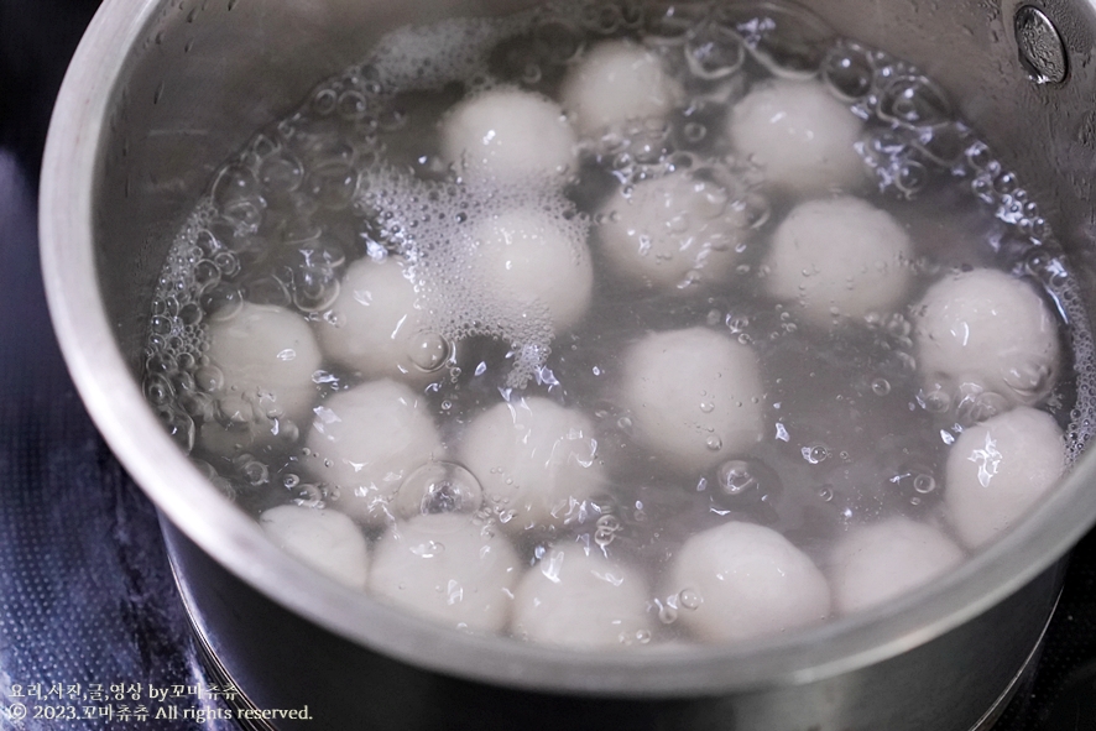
I need the width of the floating dumpling ball at pixel (745, 584). No need to be exact. Say it as you would aloud. Answer: three centimetres
Checking: how far is the floating dumpling ball at pixel (745, 584) from the air bubble at pixel (439, 490)? No need to be exact. Say it as you would aloud. Answer: six centimetres
